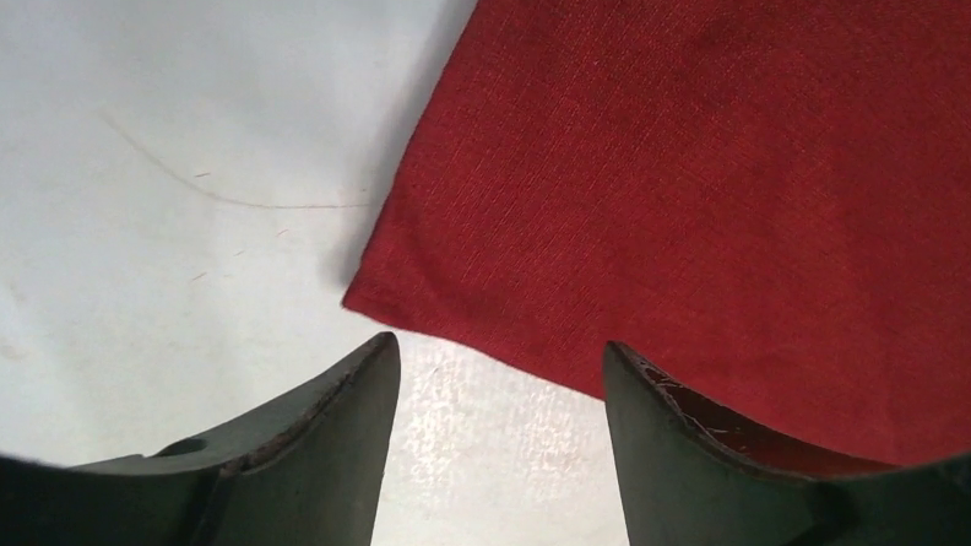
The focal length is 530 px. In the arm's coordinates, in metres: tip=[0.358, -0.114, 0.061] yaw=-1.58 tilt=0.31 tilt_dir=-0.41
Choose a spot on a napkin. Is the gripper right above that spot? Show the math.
Napkin: pixel (741, 176)
Spot straight below the gripper: (481, 263)
Offset right in the picture ≈ 0.090 m
Offset up in the picture ≈ 0.029 m
Picture right, in the arm's axes = (cos(yaw), sin(yaw)) = (cos(-1.58), sin(-1.58)) = (-0.009, -1.000)
Picture up, in the arm's axes = (-sin(yaw), cos(yaw)) = (1.000, -0.009)
Move = offset right * picture right + offset up * picture up = 0.090 * (-0.009, -1.000) + 0.029 * (1.000, -0.009) = (0.028, -0.090) m
Goal = tip + move = (0.358, -0.114) + (0.028, -0.090) = (0.386, -0.204) m
Distance to move = sqrt(0.028^2 + (-0.090)^2) = 0.094 m
Lined up (within 0.02 m)? 0.094 >= 0.02, so no
